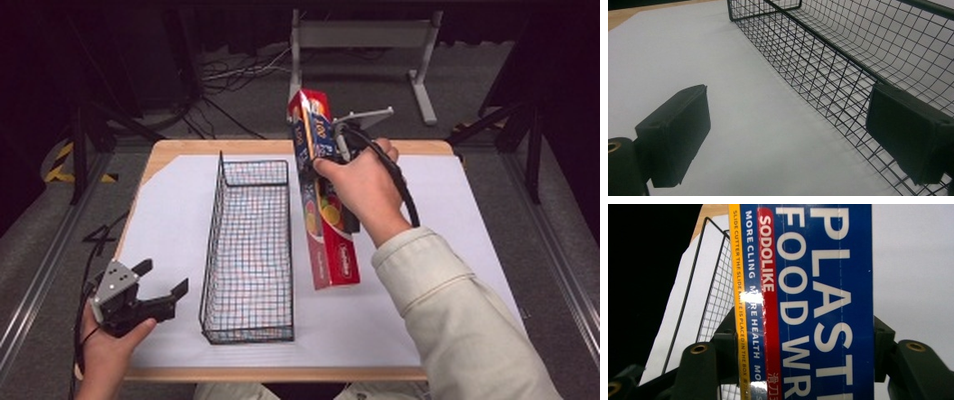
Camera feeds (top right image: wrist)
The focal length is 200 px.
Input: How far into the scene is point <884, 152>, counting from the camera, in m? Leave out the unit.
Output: 0.175
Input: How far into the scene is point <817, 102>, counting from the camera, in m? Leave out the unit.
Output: 0.209
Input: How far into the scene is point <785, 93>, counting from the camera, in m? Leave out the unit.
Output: 0.222
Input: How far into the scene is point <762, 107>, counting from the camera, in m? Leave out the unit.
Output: 0.204
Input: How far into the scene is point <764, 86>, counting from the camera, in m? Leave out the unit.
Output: 0.227
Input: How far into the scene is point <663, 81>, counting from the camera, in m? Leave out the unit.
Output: 0.222
